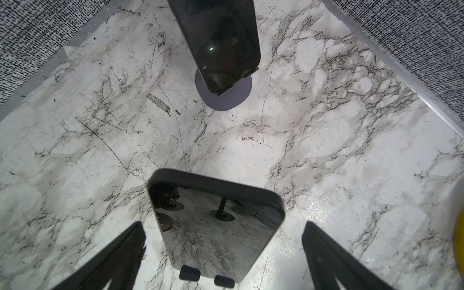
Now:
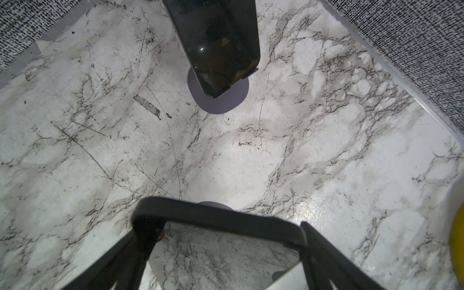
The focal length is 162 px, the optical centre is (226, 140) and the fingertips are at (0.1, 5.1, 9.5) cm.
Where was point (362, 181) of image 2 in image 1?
[362, 176]
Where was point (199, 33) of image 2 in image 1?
[207, 33]
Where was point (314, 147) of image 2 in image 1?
[315, 143]
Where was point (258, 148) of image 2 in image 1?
[260, 142]
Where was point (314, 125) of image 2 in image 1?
[314, 121]
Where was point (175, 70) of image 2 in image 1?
[184, 70]
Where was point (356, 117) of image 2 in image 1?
[357, 113]
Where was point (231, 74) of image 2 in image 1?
[237, 72]
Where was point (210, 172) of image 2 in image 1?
[215, 164]
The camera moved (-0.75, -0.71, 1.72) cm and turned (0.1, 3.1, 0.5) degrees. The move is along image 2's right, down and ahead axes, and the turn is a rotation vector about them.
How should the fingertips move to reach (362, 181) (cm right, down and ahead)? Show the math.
Same point in image 1: (362, 176)
Lens distortion: small
Without the rotation = (362, 176) rotated by (-0.1, -3.1, -0.5) degrees = (348, 174)
Shift in x = 348 - 362 = -14 px
Pixels from centre = 348 - 226 = 122 px
Depth = (focal length · move right - pixels from centre · move ahead) / shift = (162 · (-0.75) - 122 · 1.72) / (-14) = (-121.5 - 209.84) / (-14) = -331.34 / (-14) = 23.7 cm
Right of the camera ≈ 20.0 cm
Down from the camera ≈ 5.5 cm
From the fingertips = (right, down, depth) - fingertips = (20.0, 5.5, 23.7) - (0.1, 5.1, 9.5) = (19.9, 0.4, 14.2) cm
Between the fingers? no
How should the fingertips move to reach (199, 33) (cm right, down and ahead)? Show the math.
Same point in image 1: (207, 33)
Lens distortion: small
Without the rotation = (207, 33) rotated by (-0.1, -3.1, -0.5) degrees = (197, 33)
Shift in x = 197 - 199 = -2 px, too small to triangulate
Depth by eye ≈ 12.9 cm
Right of the camera ≈ -2.1 cm
Down from the camera ≈ -8.0 cm
From the fingertips = (right, down, depth) - fingertips = (-2.1, -8.0, 12.9) - (0.1, 5.1, 9.5) = (-2.2, -13.1, 3.4) cm
Between the fingers? no
